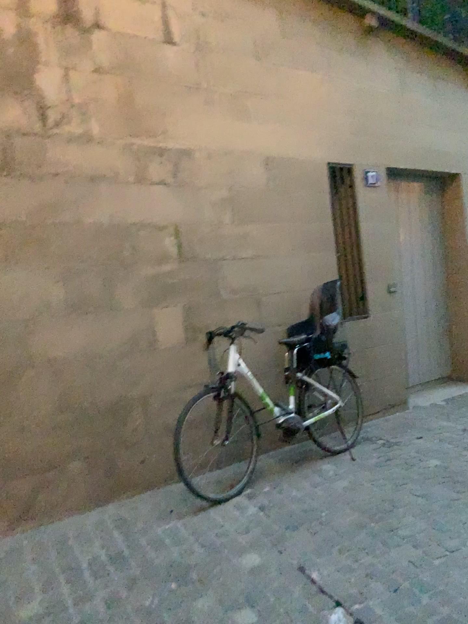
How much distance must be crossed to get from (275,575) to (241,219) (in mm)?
2544

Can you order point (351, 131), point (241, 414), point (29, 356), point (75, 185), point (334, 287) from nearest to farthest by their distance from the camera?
point (29, 356), point (75, 185), point (241, 414), point (334, 287), point (351, 131)

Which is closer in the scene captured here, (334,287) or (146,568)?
(146,568)

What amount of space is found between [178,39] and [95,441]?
2911 millimetres

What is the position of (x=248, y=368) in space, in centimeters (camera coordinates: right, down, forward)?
(12, 48, 397)

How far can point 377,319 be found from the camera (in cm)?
493

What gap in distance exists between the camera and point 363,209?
4898mm

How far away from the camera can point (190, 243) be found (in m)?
3.75

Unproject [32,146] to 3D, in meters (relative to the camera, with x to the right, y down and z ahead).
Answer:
(-1.22, -0.96, 3.11)

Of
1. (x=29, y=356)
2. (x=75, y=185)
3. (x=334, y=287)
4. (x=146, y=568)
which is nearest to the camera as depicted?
(x=146, y=568)

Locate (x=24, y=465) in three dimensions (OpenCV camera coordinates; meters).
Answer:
(-1.20, 0.93, 2.97)

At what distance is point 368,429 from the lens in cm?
443

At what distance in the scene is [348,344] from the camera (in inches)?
188

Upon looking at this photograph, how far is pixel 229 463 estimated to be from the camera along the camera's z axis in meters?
3.83

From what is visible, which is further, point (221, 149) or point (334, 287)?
point (334, 287)

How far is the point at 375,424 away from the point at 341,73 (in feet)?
10.7

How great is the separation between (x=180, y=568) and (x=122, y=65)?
10.2 ft

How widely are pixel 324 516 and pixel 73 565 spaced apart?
1362 mm

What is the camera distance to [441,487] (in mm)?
3172

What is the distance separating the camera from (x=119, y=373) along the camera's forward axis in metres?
3.37

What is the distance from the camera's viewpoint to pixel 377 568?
7.87 feet

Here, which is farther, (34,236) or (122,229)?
(122,229)

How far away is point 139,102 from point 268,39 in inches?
59.0
